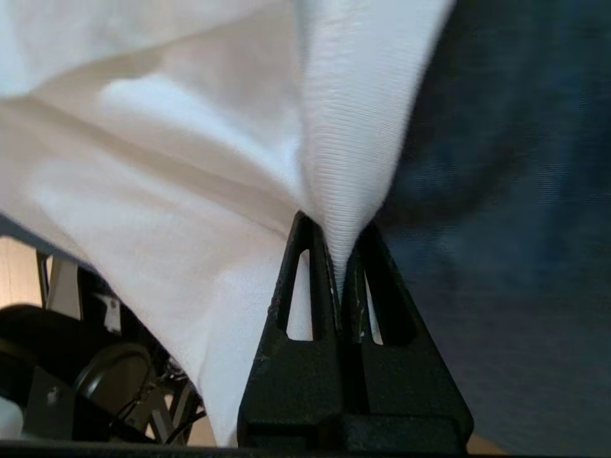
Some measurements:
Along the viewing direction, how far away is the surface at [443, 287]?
13.7 cm.

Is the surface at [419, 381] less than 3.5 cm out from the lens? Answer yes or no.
No.

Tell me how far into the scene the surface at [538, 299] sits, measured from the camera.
12.5 cm.

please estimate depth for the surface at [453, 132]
11.5 cm.

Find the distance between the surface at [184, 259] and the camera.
15.5 cm.

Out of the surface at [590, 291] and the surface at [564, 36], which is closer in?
The surface at [564, 36].

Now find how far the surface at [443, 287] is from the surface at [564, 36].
7.7 cm.

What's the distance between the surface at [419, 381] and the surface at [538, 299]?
7.0 cm.

